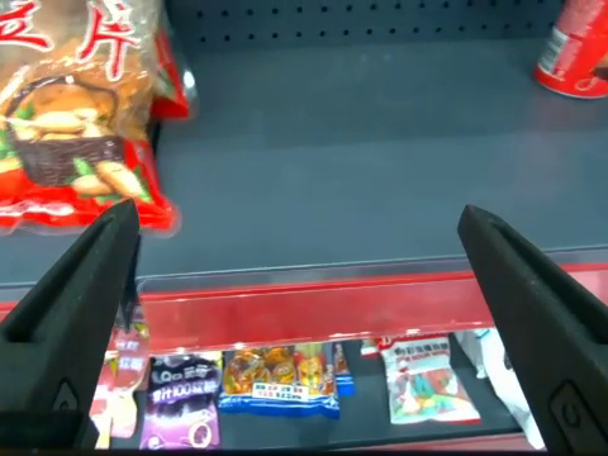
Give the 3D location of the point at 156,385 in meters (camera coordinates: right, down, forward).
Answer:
(-0.208, 0.221, 0.552)

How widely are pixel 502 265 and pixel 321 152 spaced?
218 millimetres

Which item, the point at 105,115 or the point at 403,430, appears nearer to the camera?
the point at 105,115

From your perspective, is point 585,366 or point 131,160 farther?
point 131,160

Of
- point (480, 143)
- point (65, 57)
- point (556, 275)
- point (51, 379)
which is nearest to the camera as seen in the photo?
point (51, 379)

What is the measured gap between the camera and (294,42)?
42.4 centimetres

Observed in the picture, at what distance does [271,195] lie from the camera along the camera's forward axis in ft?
0.91

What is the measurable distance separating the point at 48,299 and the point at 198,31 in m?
0.39

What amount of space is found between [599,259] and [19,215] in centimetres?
35.6

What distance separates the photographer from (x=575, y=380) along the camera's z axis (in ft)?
0.26

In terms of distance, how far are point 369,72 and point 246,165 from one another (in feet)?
0.58

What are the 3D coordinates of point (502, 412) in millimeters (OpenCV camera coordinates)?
(257, 241, 550)

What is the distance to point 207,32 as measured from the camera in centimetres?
40.5

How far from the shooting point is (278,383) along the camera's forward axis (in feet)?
1.74

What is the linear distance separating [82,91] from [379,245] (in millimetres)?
198

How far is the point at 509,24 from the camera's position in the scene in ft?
1.49

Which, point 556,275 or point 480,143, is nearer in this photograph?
point 556,275

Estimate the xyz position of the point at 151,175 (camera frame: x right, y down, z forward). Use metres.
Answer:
(-0.098, -0.033, 0.254)

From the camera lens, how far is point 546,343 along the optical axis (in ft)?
0.29

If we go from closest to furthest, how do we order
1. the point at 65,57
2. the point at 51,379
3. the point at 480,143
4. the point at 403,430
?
1. the point at 51,379
2. the point at 65,57
3. the point at 480,143
4. the point at 403,430

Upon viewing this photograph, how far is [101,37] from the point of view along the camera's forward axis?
242 millimetres

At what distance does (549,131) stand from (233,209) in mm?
267

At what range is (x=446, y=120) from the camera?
0.35 metres
